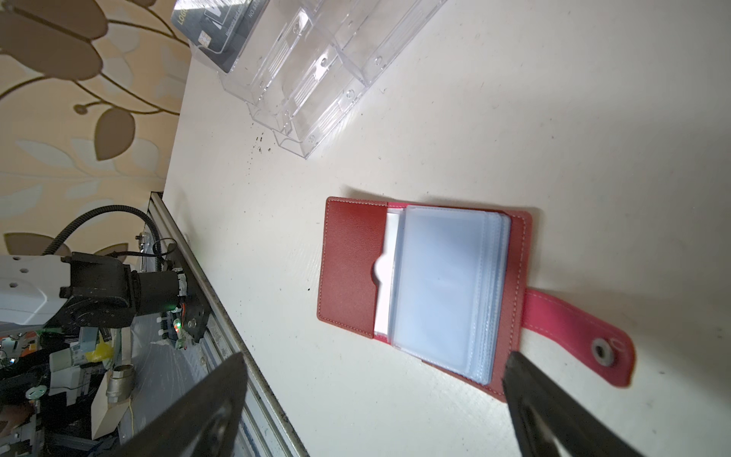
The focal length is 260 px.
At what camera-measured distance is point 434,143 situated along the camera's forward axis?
0.592 ft

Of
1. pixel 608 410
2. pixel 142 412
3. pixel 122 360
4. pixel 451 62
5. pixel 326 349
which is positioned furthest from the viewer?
pixel 122 360

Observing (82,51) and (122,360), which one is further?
(122,360)

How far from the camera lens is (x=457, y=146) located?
0.171 metres

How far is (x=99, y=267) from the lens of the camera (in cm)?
36.0

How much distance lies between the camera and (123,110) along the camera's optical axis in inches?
21.42

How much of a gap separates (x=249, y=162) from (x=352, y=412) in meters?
0.286

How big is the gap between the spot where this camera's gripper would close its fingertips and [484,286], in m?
0.089

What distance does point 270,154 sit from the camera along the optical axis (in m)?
0.300

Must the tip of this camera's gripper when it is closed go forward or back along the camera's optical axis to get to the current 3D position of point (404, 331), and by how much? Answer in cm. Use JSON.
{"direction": "forward", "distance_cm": 8.4}

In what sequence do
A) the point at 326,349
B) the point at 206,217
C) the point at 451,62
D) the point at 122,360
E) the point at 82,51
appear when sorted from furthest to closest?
1. the point at 122,360
2. the point at 82,51
3. the point at 206,217
4. the point at 326,349
5. the point at 451,62

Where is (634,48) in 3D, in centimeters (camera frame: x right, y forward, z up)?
(12.8, 12.3, 7.9)

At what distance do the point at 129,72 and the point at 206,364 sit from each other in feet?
1.868

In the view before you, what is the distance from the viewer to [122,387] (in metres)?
0.601

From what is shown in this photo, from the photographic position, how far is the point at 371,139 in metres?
0.213

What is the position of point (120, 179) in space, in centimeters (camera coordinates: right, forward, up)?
(-57.7, 58.9, 9.6)

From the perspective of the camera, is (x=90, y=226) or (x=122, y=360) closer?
(x=90, y=226)

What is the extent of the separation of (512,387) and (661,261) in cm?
9.2

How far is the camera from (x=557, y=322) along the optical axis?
0.424ft

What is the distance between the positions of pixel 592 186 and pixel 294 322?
0.844ft

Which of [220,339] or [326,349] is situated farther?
[220,339]

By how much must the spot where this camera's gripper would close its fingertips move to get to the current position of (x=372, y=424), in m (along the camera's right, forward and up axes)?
(0.000, 0.106, -0.096)

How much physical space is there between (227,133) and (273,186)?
0.487 ft

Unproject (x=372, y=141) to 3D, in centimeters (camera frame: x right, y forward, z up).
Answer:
(0.1, 21.2, 6.4)

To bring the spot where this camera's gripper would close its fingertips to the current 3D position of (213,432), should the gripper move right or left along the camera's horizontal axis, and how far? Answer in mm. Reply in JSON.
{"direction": "left", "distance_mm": 51}

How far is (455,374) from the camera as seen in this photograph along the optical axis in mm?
164
